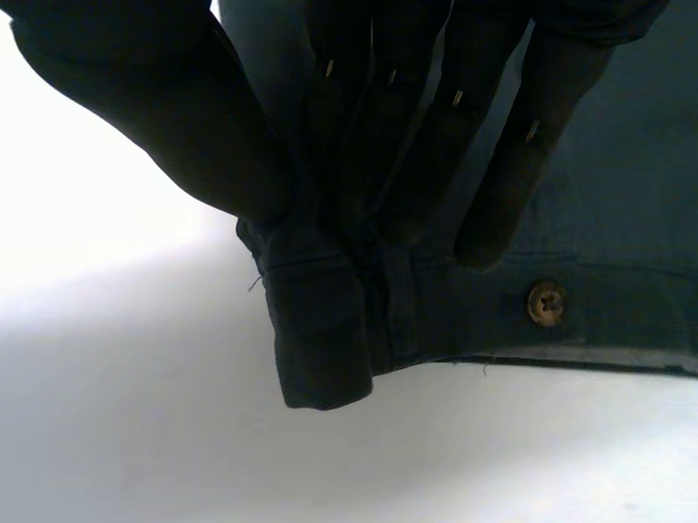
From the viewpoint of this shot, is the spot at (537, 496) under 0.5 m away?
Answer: yes
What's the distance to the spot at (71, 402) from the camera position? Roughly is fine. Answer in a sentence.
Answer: The spot at (71, 402) appears at a camera distance of 0.20 m.
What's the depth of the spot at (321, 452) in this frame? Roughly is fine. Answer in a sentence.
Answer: The z-distance from the camera to the spot at (321, 452) is 0.20 m.
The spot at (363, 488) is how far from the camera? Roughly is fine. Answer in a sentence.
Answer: The camera is separated from the spot at (363, 488) by 0.20 m.
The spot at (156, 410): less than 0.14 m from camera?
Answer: no
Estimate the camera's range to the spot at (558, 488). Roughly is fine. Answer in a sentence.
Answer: The range from the camera to the spot at (558, 488) is 0.21 m.
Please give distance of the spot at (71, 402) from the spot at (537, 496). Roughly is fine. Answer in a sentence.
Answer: From the spot at (71, 402) to the spot at (537, 496) it is 0.22 m.
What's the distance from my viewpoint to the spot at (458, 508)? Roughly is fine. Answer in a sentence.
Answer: The spot at (458, 508) is at a depth of 0.20 m.
